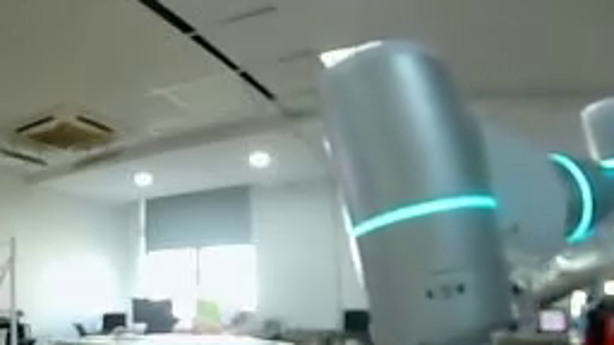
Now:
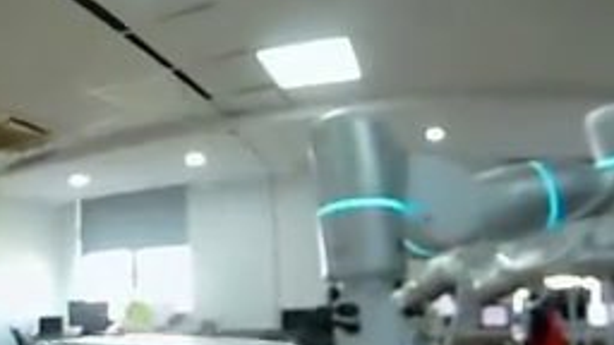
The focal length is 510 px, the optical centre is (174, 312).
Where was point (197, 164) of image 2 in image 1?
[261, 164]
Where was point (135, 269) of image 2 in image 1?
[198, 267]
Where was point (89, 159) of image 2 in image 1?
[154, 158]
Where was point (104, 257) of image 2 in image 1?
[168, 255]
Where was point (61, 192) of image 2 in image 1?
[125, 191]
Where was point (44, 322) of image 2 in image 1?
[108, 318]
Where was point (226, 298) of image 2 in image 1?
[289, 297]
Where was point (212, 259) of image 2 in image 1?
[275, 259]
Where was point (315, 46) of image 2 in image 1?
hidden
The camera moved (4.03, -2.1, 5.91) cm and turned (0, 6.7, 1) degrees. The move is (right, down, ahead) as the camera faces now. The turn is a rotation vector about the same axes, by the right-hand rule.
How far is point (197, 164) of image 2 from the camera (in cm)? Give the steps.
Same point in image 1: (261, 164)
Lens distortion: too large to triangulate
Estimated depth: about 499.1 cm
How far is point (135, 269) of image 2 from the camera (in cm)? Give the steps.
Same point in image 1: (198, 267)
Lens distortion: small
Corrected for the turn = (198, 267) rotated by (0, -6.7, -1) degrees = (137, 267)
Shift in x = 137 - 135 = 2 px, too small to triangulate
Estimated depth: about 577.4 cm
